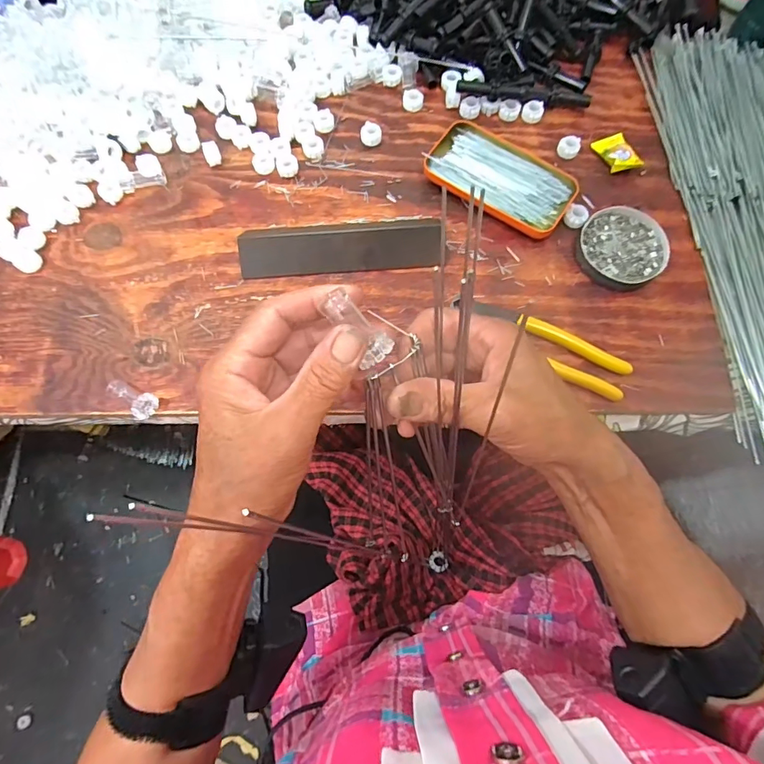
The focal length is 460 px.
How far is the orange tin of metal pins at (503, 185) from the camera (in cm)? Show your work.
Edge pixels: (434, 144), (563, 216)
Real size ≈ 14.9 cm
Size in the image = √((563 − 434)² + (216 − 144)²) = 148 px
Depth = focal length × real size ÷ size in the image = 460 × 14.9 ÷ 148 = 46.3 cm
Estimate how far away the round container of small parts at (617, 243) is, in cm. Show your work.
Edge pixels: (575, 248), (670, 248)
Real size ≈ 9.1 cm
Size in the image = 670 − 575 = 95 px
Depth = focal length × real size ÷ size in the image = 460 × 9.1 ÷ 95 = 44.1 cm
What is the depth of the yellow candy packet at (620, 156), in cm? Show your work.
Edge pixels: (590, 144), (643, 166)
Real size ≈ 6.0 cm
Size in the image = √((643 − 590)² + (166 − 144)²) = 57 px
Depth = focal length × real size ÷ size in the image = 460 × 6.0 ÷ 57 = 48.4 cm
